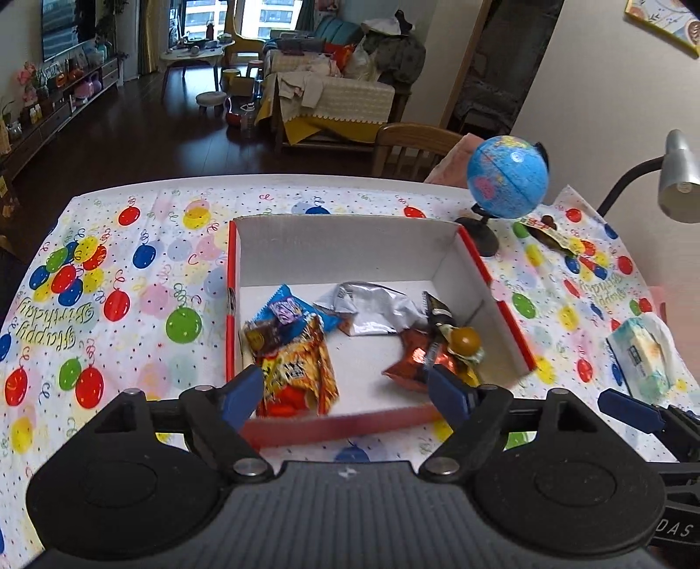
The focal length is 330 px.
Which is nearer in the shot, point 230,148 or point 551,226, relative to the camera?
point 551,226

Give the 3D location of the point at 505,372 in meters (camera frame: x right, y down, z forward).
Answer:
(0.172, 0.088, 0.318)

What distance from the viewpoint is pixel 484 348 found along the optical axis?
356mm

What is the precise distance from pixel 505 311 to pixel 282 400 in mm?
242

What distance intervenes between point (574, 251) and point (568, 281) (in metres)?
0.120

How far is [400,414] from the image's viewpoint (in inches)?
9.71

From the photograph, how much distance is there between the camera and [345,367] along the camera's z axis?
0.361 meters

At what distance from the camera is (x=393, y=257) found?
0.422 metres

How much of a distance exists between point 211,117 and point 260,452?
2.870 meters

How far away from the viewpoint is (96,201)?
17.71 inches

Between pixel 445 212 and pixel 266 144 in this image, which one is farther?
pixel 266 144

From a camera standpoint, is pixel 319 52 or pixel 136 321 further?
pixel 319 52

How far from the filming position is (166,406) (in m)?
0.086

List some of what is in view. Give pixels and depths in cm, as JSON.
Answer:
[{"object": "balloon tablecloth", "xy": [131, 280], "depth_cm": 37.2}]

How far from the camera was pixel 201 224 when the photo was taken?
1.511 feet

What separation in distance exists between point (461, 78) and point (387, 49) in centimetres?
55.1

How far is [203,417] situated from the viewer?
0.079 m

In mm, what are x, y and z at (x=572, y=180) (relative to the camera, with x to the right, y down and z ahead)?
(759, -375, 865)
